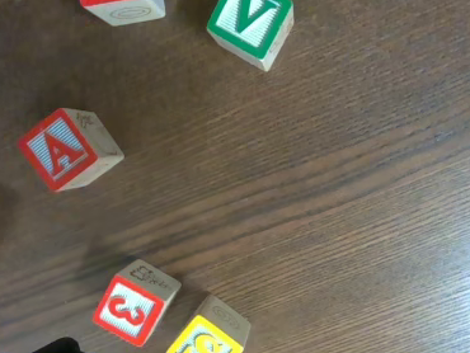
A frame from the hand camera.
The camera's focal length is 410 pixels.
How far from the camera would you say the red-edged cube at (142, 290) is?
Around 8.3 in
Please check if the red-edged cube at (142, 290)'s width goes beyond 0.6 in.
Yes
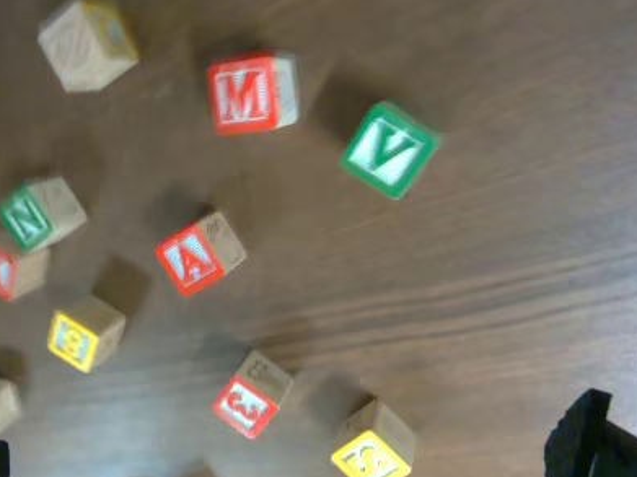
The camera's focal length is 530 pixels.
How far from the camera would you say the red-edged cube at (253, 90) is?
Around 9.1 in
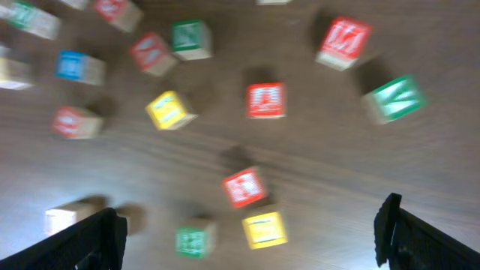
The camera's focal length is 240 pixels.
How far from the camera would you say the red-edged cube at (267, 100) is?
Around 9.0 in
